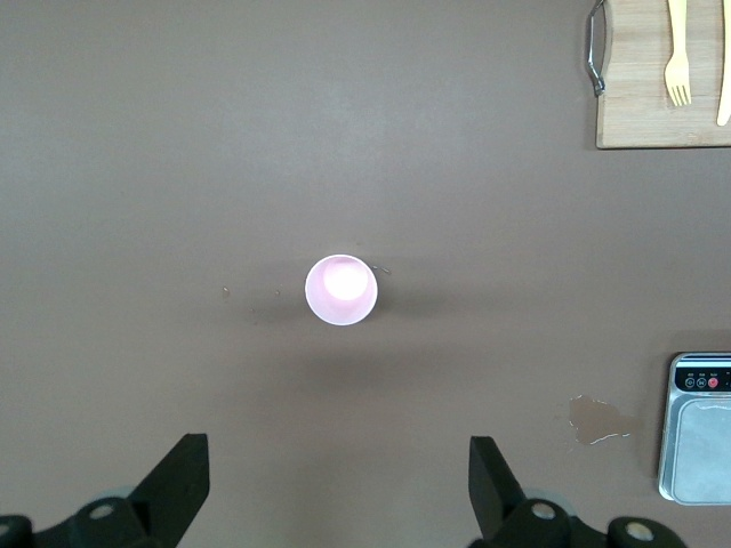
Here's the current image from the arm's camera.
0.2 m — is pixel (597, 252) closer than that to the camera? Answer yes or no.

No

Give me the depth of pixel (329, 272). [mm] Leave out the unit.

526

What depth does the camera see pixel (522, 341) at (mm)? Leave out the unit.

565

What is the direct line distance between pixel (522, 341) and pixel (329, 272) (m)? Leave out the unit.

0.262

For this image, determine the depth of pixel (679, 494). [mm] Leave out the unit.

568

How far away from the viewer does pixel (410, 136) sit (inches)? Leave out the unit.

20.5

